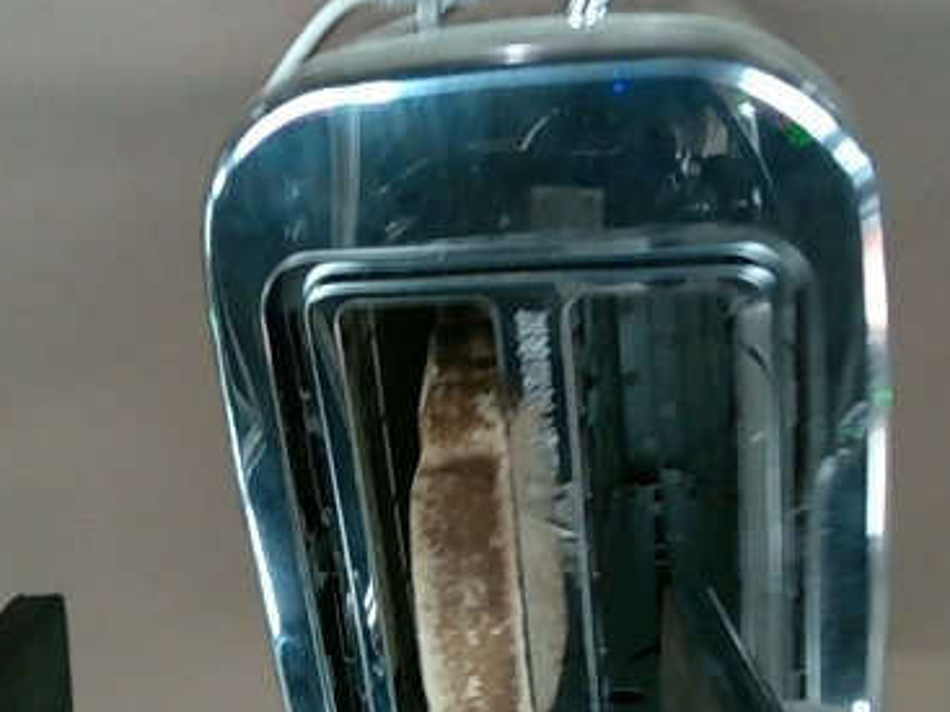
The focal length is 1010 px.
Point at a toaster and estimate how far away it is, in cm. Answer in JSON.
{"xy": [544, 231], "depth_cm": 21.1}
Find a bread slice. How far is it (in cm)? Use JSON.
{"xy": [487, 563], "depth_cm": 20.1}
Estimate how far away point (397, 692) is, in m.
0.26
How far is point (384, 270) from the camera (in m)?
0.22
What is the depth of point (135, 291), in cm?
44.5
